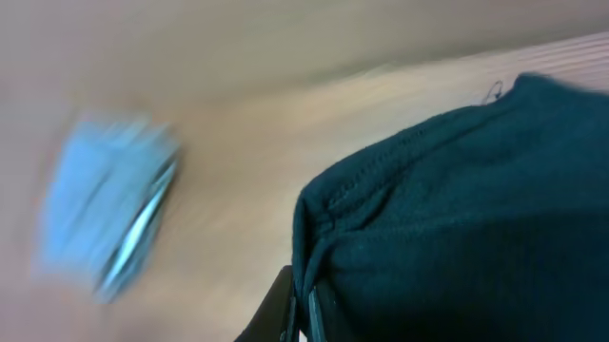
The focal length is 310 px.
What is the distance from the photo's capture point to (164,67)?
62.6 centimetres

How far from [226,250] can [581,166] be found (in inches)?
19.05

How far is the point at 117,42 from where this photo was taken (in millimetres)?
564

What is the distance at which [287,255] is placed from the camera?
475 millimetres

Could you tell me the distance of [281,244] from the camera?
48.6 centimetres

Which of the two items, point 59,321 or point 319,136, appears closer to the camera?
point 319,136

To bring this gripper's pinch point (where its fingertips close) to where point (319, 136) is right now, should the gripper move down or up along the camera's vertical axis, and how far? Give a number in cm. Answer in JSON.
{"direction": "up", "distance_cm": 9.2}

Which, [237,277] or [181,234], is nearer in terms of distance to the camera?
[237,277]

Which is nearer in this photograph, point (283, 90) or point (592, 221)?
point (592, 221)

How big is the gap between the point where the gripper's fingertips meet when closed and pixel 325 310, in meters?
0.031

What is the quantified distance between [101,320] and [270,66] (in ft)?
1.905

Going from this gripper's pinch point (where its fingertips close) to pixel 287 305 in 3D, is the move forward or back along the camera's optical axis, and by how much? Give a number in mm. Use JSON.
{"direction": "back", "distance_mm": 28}

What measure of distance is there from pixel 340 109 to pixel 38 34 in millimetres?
574

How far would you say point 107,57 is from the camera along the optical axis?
0.612m

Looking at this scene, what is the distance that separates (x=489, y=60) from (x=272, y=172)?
14.83 inches

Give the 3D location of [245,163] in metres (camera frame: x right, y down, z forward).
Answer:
(-0.104, -0.011, 0.569)

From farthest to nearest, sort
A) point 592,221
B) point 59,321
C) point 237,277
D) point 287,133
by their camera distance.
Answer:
point 59,321 → point 287,133 → point 237,277 → point 592,221

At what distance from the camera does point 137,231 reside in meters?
0.566

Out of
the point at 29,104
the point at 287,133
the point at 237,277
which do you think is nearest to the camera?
the point at 237,277

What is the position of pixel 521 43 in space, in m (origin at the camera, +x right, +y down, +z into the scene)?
(0.317, -0.182, 0.439)

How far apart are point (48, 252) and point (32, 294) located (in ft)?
0.300

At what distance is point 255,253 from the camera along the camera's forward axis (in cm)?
49.8

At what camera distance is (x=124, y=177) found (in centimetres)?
58.2

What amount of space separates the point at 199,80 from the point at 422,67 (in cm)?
44.3

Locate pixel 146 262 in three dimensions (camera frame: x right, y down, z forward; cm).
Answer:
(-29.6, 17.7, 58.4)

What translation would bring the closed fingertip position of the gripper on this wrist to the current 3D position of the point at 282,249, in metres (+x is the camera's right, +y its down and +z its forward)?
(-0.030, 0.089, 0.387)

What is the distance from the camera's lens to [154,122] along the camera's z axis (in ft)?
2.345
